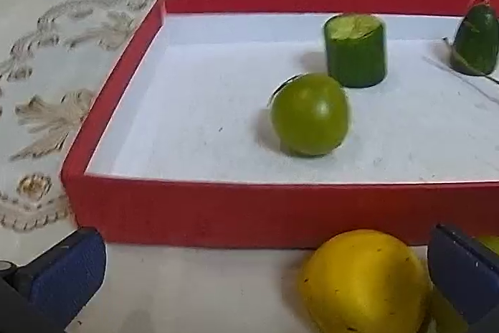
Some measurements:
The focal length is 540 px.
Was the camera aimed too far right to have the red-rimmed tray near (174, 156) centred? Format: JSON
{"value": "yes"}
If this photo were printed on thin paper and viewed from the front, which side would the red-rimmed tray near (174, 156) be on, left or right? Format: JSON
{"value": "left"}
